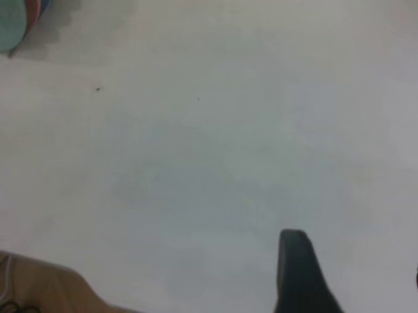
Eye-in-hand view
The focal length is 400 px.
What depth does the camera see the green plate located at 10,26 at? (Unit: centimeters) Reply in plain English.
From the viewpoint of this photo, the green plate located at 10,26 is 57.5 cm away.
I need to know: is the spot at pixel 321,155 nearer the camera than the spot at pixel 210,301 is? Return a boolean.
False
Estimate the distance from the camera to the spot at pixel 110,260. (Unit: centimeters) Reply in plain English.
The camera's distance to the spot at pixel 110,260 comes out to 44.8 cm.
Guess how far the spot at pixel 57,252 is from the lens. (Unit: centimeters) Reply in plain English.
The estimated depth of the spot at pixel 57,252 from the camera is 45.3 cm.
